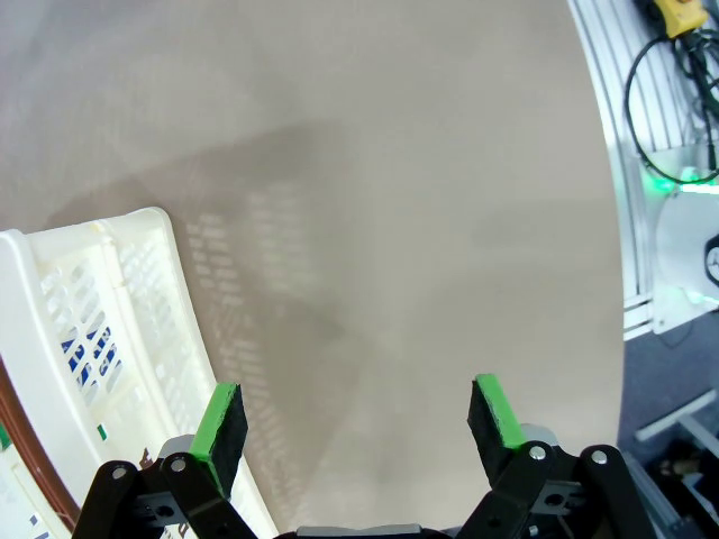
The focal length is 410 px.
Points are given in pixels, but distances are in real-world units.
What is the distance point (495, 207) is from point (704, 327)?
157.0cm

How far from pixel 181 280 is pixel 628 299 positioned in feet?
1.662

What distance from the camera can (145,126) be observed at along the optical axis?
28.7 centimetres

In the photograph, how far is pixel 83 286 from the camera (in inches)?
7.60

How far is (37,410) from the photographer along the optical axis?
13.5cm

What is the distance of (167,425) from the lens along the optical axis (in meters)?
0.246

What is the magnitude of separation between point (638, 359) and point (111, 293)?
1554 millimetres

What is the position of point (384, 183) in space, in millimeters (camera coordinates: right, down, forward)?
(20, -68, 294)

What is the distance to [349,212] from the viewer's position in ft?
0.985

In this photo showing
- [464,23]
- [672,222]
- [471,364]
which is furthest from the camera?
[672,222]

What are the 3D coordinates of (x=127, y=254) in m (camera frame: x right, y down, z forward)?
(-0.151, -0.014, 0.238)

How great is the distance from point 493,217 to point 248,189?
0.616 ft

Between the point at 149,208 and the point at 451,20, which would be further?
the point at 149,208

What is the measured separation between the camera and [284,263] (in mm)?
310

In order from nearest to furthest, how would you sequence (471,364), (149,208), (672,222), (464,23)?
(464,23)
(149,208)
(471,364)
(672,222)

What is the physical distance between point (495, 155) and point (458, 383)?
0.188 metres

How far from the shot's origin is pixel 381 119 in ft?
0.930

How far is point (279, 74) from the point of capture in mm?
277

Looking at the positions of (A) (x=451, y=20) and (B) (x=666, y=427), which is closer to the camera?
(A) (x=451, y=20)

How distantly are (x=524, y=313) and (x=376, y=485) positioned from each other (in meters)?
0.212

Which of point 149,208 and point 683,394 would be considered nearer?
point 149,208

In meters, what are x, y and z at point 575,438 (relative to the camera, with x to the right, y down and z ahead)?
(0.217, 0.162, 0.343)

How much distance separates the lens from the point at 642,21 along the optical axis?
14.11 inches
